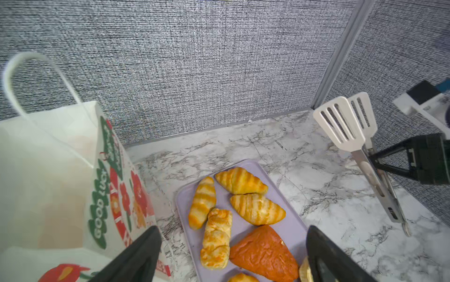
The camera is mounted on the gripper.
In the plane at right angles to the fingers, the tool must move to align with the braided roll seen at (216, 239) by 2.9 cm to the left and 22.2 cm down.
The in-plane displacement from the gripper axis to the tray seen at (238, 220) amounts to 2.1 cm to the right and 25.1 cm down.
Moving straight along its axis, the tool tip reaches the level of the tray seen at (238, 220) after 21.4 cm.
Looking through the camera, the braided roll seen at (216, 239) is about 32.6 cm away.
